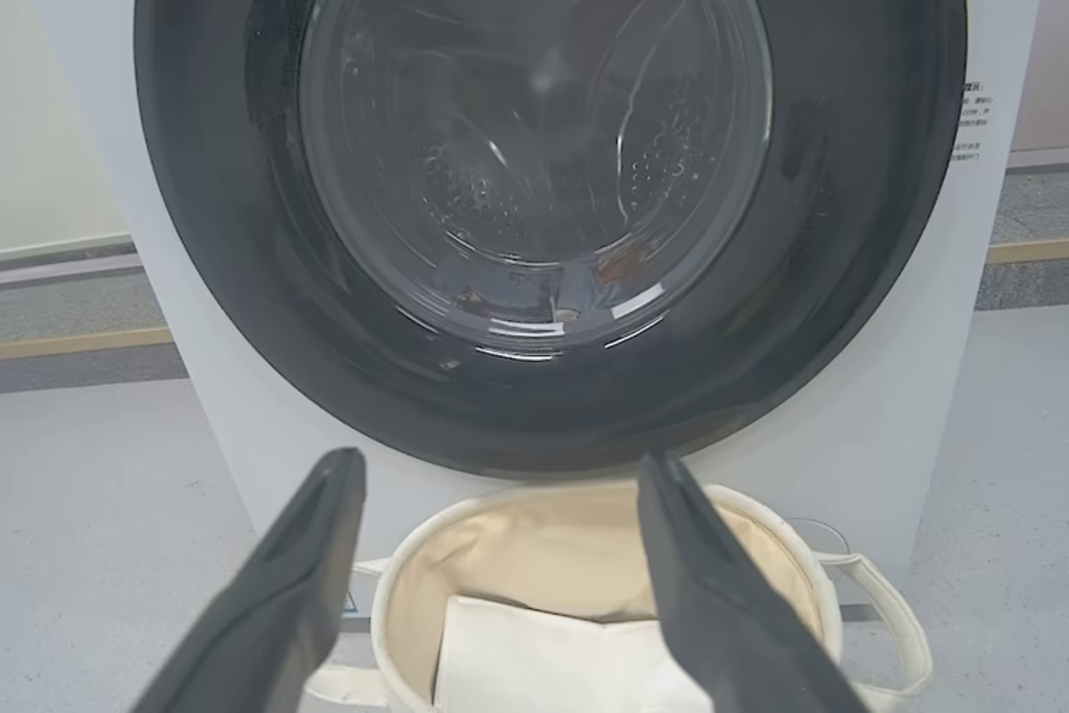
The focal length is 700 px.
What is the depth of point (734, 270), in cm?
46.0
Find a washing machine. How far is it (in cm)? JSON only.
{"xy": [556, 160], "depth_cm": 48.5}
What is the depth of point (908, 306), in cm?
48.5
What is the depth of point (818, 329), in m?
0.46
